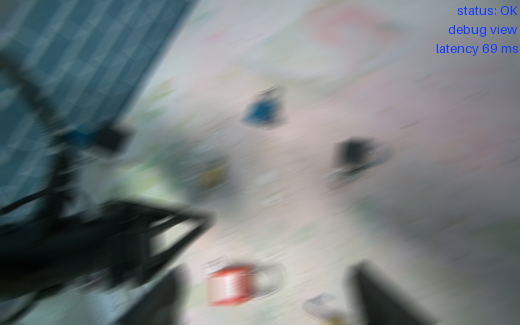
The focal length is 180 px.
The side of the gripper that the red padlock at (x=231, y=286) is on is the left.
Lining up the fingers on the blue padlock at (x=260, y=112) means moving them 0.1 inches left and 1.2 inches up.
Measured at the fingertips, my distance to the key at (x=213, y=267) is 8.9 inches.
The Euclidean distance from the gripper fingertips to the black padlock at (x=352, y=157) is 7.6 inches.
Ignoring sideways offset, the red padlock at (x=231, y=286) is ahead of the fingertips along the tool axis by 3.7 inches.
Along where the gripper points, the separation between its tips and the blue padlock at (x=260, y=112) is 10.1 inches.
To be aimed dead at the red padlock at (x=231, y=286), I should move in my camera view down.
